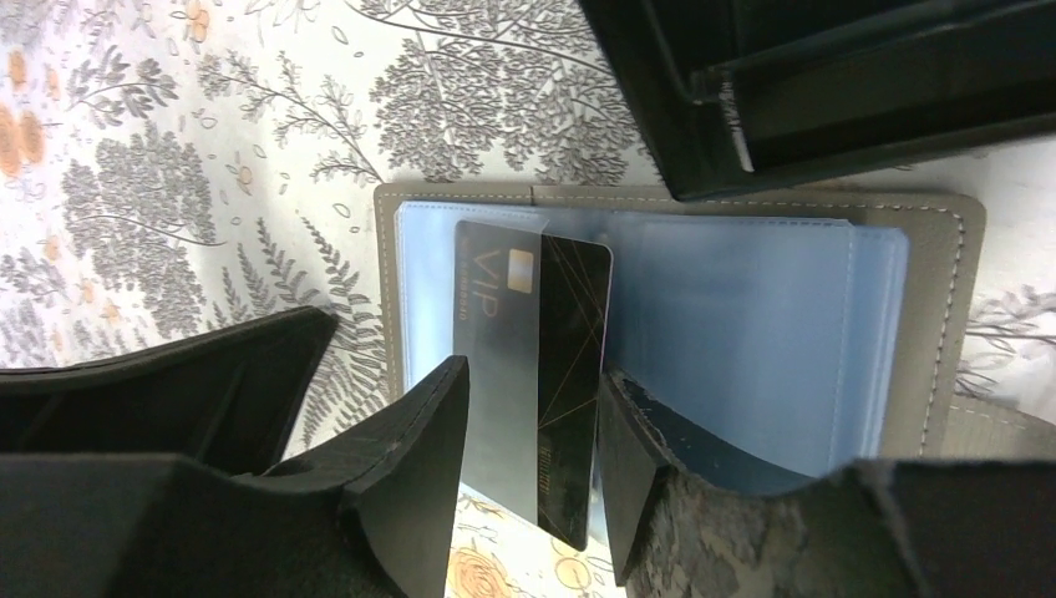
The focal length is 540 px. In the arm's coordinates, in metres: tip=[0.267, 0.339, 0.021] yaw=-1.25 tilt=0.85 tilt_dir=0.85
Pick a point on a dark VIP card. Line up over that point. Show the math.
Dark VIP card: at (533, 277)
Spot straight below the gripper: (530, 371)
Offset right in the picture ≈ 0.003 m
Offset up in the picture ≈ 0.027 m
Picture right, in the arm's axes = (cos(yaw), sin(yaw)) = (cos(-1.25), sin(-1.25)) = (0.315, -0.949)
Picture up, in the arm's axes = (-sin(yaw), cos(yaw)) = (0.949, 0.315)
Move = offset right × picture right + offset up × picture up = 0.003 × (0.315, -0.949) + 0.027 × (0.949, 0.315) = (0.027, 0.006) m
New position = tip + move = (0.267, 0.339) + (0.027, 0.006) = (0.294, 0.345) m
Length of the move = √(0.027² + 0.006²) = 0.028 m
Already lined up (within 0.02 m)? 0.028 ≥ 0.02, so no
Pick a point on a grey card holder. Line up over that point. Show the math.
Grey card holder: at (940, 221)
Spot straight below the gripper: (530, 371)
Offset right in the picture ≈ 0.091 m
Offset up in the picture ≈ 0.042 m
Picture right, in the arm's axes = (cos(yaw), sin(yaw)) = (cos(-1.25), sin(-1.25)) = (0.315, -0.949)
Picture up, in the arm's axes = (-sin(yaw), cos(yaw)) = (0.949, 0.315)
Move = offset right × picture right + offset up × picture up = 0.091 × (0.315, -0.949) + 0.042 × (0.949, 0.315) = (0.069, -0.073) m
New position = tip + move = (0.267, 0.339) + (0.069, -0.073) = (0.336, 0.266) m
Length of the move = √(0.069² + (-0.073)²) = 0.100 m
Already lined up (within 0.02 m)? 0.100 ≥ 0.02, so no
